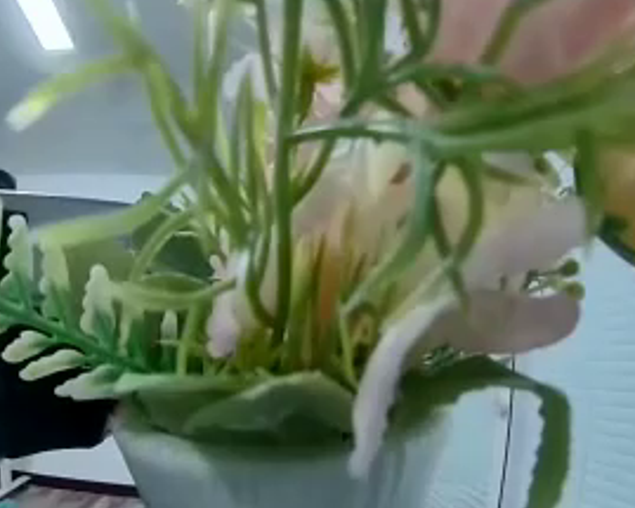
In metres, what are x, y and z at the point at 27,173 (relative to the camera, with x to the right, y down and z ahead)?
(-2.566, -0.866, 2.747)

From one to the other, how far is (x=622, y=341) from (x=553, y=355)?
5.62 inches

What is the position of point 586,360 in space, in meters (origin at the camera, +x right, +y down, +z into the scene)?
(0.457, 0.153, 0.508)

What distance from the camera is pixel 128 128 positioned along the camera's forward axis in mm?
2994

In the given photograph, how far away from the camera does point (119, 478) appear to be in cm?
227.9

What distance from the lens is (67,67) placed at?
271.0 cm

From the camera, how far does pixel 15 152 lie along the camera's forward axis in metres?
2.779

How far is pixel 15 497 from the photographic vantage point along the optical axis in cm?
175.5

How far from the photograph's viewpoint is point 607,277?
1.657ft

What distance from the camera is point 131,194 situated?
112.05 inches

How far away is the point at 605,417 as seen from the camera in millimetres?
441

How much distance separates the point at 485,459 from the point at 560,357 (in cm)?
28.5

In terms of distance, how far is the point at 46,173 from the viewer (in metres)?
2.774

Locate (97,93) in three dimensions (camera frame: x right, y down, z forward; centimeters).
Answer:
(-198.3, -159.3, 302.8)
